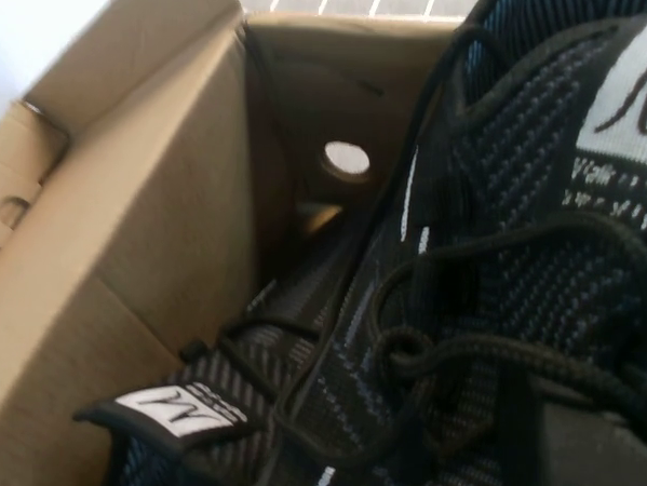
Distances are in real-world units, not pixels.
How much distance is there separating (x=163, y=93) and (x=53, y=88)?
12.3 cm

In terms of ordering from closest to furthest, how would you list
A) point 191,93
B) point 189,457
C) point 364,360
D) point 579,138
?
1. point 579,138
2. point 364,360
3. point 189,457
4. point 191,93

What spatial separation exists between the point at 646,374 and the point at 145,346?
0.662 feet

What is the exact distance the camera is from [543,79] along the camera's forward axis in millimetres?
136

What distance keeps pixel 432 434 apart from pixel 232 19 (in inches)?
8.82

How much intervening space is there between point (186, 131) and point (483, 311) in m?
0.171

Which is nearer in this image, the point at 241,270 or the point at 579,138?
the point at 579,138

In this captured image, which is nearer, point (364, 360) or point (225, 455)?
point (364, 360)

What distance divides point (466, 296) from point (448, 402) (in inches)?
0.93

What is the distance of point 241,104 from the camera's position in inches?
11.67

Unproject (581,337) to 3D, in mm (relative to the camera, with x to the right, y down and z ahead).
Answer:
(43, 16, 110)

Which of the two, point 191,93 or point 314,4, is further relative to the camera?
point 314,4

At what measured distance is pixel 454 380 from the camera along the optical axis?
0.129m

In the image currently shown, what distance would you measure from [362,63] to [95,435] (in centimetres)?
17.8

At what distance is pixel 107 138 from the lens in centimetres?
34.4

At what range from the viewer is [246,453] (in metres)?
0.195

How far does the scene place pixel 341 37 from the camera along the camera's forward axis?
0.268 meters

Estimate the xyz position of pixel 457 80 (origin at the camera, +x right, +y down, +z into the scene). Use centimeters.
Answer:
(3.4, -4.1, 16.7)

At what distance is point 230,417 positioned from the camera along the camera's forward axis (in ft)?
0.678

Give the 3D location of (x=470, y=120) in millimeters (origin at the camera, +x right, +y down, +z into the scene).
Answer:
(33, -27, 148)

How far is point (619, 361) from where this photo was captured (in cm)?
10.0

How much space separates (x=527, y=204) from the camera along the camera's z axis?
136mm

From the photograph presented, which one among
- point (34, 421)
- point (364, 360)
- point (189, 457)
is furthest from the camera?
point (34, 421)
